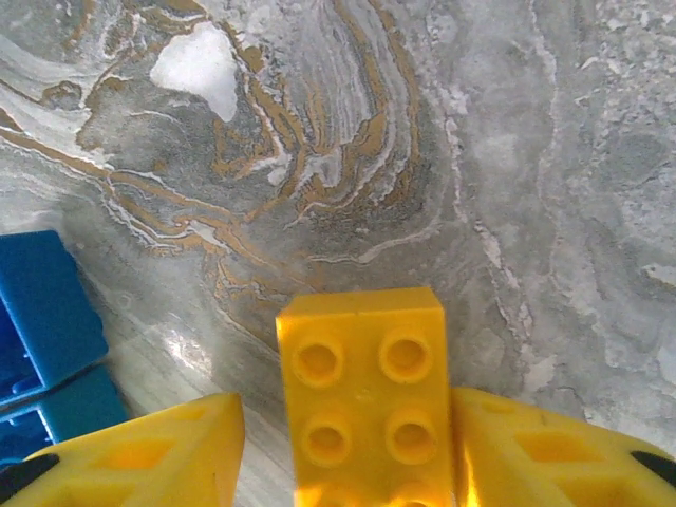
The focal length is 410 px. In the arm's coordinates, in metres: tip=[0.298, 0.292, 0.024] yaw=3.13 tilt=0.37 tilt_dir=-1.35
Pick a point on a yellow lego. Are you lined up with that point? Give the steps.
Yellow lego: pixel (364, 374)
Going straight down, the gripper lands at: (344, 410)
Error right in the image ≈ 0.005 m
Error up in the image ≈ 0.014 m
Image right, in the arm's axes = (cos(yaw), sin(yaw)) = (cos(3.13), sin(3.13)) = (-1.000, 0.012)
Image up, in the arm's axes = (-sin(yaw), cos(yaw)) = (-0.012, -1.000)
Move = error right × image right + error up × image up = 0.005 × (-1.000, 0.012) + 0.014 × (-0.012, -1.000) = (-0.005, -0.014) m
Target = tip + move = (0.298, 0.292) + (-0.005, -0.014) = (0.293, 0.278) m
Distance to move = √((-0.005)² + (-0.014)²) = 0.015 m
Lined up (within 0.02 m)? 0.015 < 0.02, so yes
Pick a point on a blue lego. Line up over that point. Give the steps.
Blue lego: pixel (50, 326)
Going straight down, the gripper lands at: (344, 410)
Error right in the image ≈ -0.061 m
Error up in the image ≈ 0.021 m
Image right, in the arm's axes = (cos(yaw), sin(yaw)) = (cos(3.13), sin(3.13)) = (-1.000, 0.012)
Image up, in the arm's axes = (-sin(yaw), cos(yaw)) = (-0.012, -1.000)
Move = error right × image right + error up × image up = -0.061 × (-1.000, 0.012) + 0.021 × (-0.012, -1.000) = (0.061, -0.022) m
Target = tip + move = (0.298, 0.292) + (0.061, -0.022) = (0.359, 0.270) m
Distance to move = √(0.061² + (-0.022)²) = 0.065 m
Lined up before moving (within 0.02 m)? 0.065 ≥ 0.02, so no
